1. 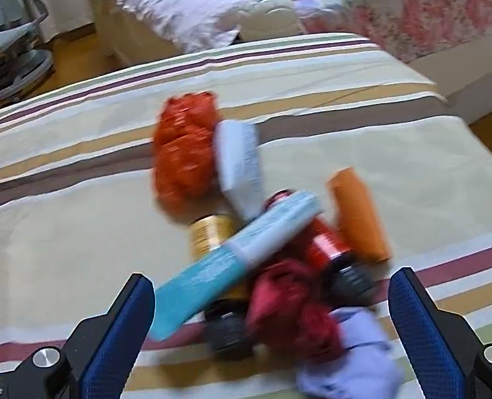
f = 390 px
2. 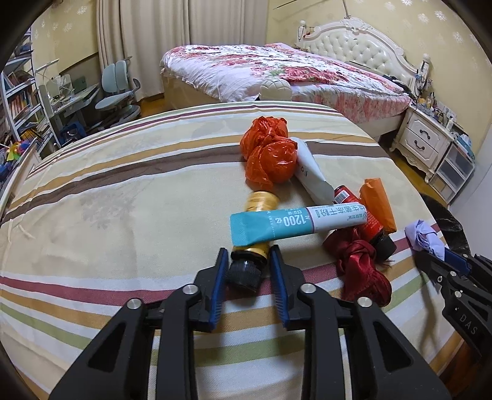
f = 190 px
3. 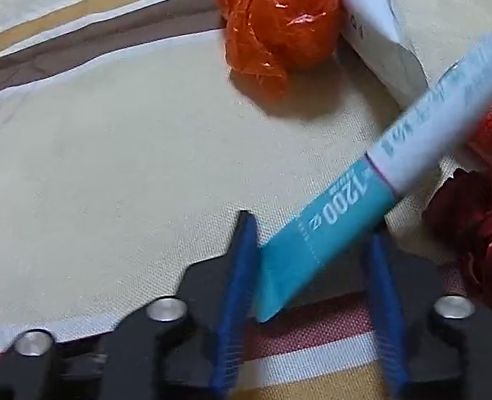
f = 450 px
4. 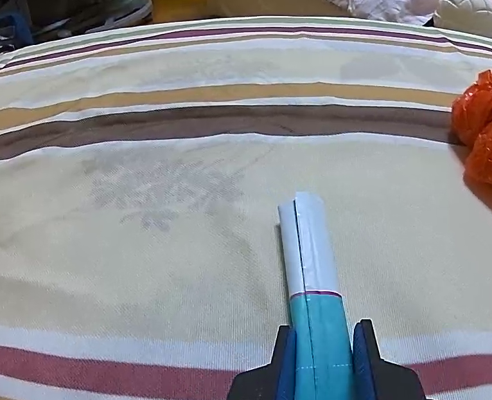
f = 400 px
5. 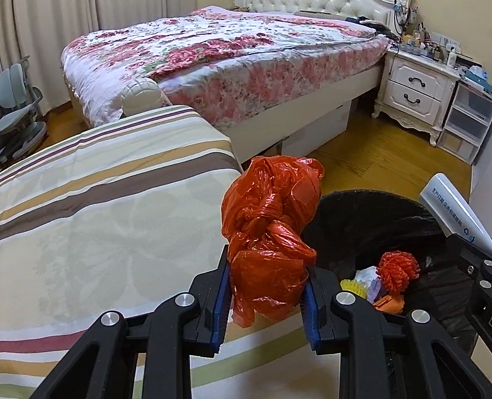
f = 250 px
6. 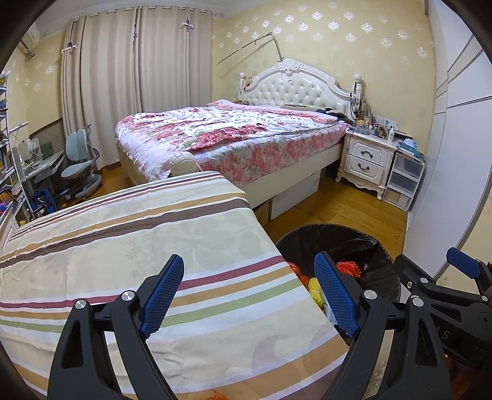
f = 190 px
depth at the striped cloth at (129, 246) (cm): 24.2
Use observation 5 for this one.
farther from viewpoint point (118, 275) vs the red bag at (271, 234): point (118, 275)
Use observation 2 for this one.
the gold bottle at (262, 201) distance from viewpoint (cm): 13.0
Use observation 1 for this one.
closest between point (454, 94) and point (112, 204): point (112, 204)
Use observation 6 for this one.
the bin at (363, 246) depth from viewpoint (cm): 35.3
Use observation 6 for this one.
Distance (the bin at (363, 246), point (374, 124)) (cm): 180.4
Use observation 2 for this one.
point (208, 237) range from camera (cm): 13.6
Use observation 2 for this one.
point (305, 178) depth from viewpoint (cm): 14.9
